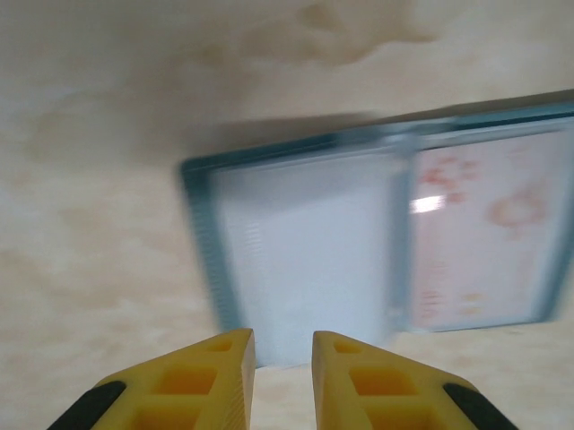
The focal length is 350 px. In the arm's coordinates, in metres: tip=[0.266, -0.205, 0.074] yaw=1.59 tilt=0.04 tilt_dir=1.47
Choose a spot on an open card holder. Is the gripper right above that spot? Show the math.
Open card holder: at (199, 243)
Where the gripper would land: (278, 234)
Gap right in the picture ~ -0.034 m
Gap up in the picture ~ -0.004 m
Picture right, in the arm's axes = (cos(yaw), sin(yaw)) = (cos(1.59), sin(1.59)) = (-0.019, 1.000)
Picture up, in the arm's axes = (-sin(yaw), cos(yaw)) = (-1.000, -0.019)
Move = gap right * picture right + gap up * picture up = -0.034 * (-0.019, 1.000) + (-0.004) * (-1.000, -0.019) = (0.005, -0.034) m
Goal = tip + move = (0.266, -0.205) + (0.005, -0.034) = (0.271, -0.239) m
Distance to move = sqrt(0.005**2 + (-0.034)**2) = 0.034 m
Lined up (within 0.02 m)? 0.034 >= 0.02, so no
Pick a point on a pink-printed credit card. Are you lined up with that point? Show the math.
Pink-printed credit card: at (475, 243)
Where the gripper would land: (278, 234)
Gap right in the picture ~ 0.079 m
Gap up in the picture ~ -0.001 m
Picture right, in the arm's axes = (cos(yaw), sin(yaw)) = (cos(1.59), sin(1.59)) = (-0.019, 1.000)
Picture up, in the arm's axes = (-sin(yaw), cos(yaw)) = (-1.000, -0.019)
Move = gap right * picture right + gap up * picture up = 0.079 * (-0.019, 1.000) + (-0.001) * (-1.000, -0.019) = (-0.001, 0.079) m
Goal = tip + move = (0.266, -0.205) + (-0.001, 0.079) = (0.265, -0.126) m
Distance to move = sqrt((-0.001)**2 + 0.079**2) = 0.079 m
Lined up (within 0.02 m)? 0.079 >= 0.02, so no
